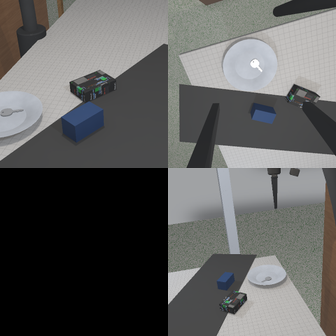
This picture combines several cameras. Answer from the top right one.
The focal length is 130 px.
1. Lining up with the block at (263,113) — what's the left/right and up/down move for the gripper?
Right: 6.6 cm / down: 19.6 cm
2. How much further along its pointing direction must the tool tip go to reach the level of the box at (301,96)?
26.3 cm
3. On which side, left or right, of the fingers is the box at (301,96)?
Right
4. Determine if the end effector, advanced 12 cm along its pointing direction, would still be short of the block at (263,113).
Yes
